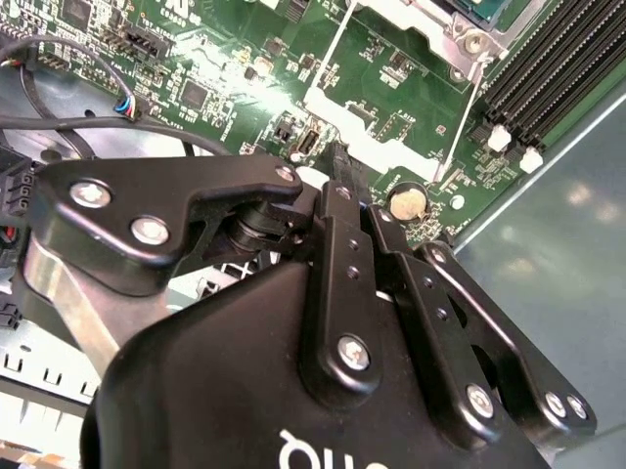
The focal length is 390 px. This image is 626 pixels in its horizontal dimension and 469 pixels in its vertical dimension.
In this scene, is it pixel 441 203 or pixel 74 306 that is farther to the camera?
pixel 441 203

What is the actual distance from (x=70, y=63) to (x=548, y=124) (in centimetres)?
23.0

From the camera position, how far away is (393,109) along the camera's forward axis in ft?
0.617

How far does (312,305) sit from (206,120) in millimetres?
148

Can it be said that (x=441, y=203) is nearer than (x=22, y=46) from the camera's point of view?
No

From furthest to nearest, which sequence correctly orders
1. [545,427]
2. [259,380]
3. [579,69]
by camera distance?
1. [579,69]
2. [545,427]
3. [259,380]

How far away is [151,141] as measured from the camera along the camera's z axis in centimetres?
22.0

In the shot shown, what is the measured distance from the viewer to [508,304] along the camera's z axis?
246mm

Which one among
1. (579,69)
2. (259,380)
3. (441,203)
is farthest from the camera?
(441,203)

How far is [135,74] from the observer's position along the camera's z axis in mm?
186

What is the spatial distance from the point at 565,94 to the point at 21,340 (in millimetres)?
279

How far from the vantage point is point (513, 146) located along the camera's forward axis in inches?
6.99

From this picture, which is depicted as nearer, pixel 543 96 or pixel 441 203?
pixel 543 96

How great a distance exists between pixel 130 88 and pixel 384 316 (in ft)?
0.560

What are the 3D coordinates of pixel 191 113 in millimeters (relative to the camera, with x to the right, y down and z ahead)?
(-60, -60, 196)

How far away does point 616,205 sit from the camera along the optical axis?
19.4 centimetres

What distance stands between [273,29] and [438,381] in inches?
6.22

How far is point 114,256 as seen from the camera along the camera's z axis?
0.068m

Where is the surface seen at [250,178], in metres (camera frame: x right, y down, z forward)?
(-0.016, -0.015, 0.107)

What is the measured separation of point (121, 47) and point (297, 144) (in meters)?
0.093

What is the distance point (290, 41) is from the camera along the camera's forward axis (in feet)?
0.566

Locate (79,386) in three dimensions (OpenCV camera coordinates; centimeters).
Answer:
(-12.2, 8.1, 20.2)

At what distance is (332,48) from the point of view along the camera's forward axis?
169mm
